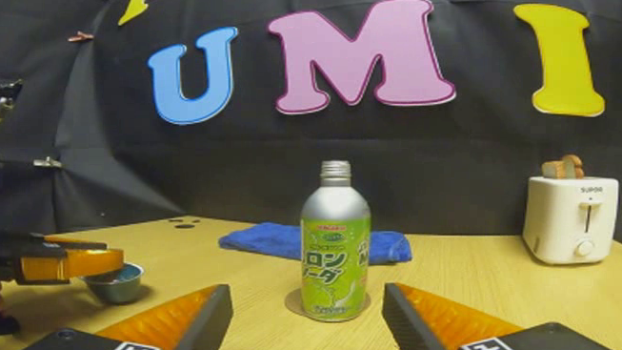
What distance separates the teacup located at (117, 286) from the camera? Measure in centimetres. 26.5 cm
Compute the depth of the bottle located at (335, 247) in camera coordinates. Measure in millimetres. 259 mm
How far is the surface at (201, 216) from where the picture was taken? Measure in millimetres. 800 mm
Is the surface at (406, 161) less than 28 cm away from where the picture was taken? No
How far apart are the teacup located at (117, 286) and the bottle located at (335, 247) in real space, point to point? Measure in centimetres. 24.4 cm
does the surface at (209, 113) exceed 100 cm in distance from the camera No
